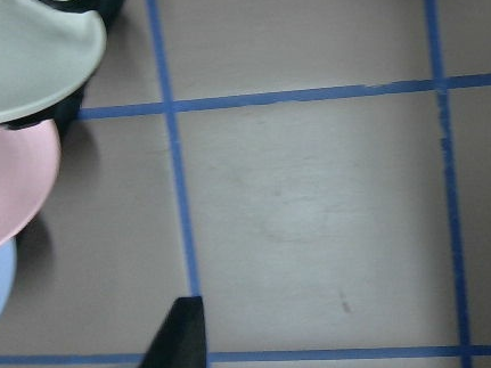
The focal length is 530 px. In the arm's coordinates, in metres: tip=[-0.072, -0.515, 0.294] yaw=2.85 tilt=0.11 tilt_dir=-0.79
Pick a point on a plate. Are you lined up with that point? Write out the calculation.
Plate: at (6, 170)
Where the gripper would land: (373, 160)
Offset right in the picture ≈ -0.302 m
Offset up in the picture ≈ 0.002 m
Picture right, in the arm's axes = (cos(yaw), sin(yaw)) = (cos(2.85), sin(2.85)) = (-0.958, 0.287)
Picture up, in the arm's axes = (-sin(yaw), cos(yaw)) = (-0.287, -0.958)
Move = offset right × picture right + offset up × picture up = -0.302 × (-0.958, 0.287) + 0.002 × (-0.287, -0.958) = (0.289, -0.089) m
New position = tip + move = (-0.072, -0.515) + (0.289, -0.089) = (0.217, -0.604) m
Length of the move = √(0.289² + (-0.089)²) = 0.302 m
Lined up (within 0.02 m)? 0.302 ≥ 0.02, so no
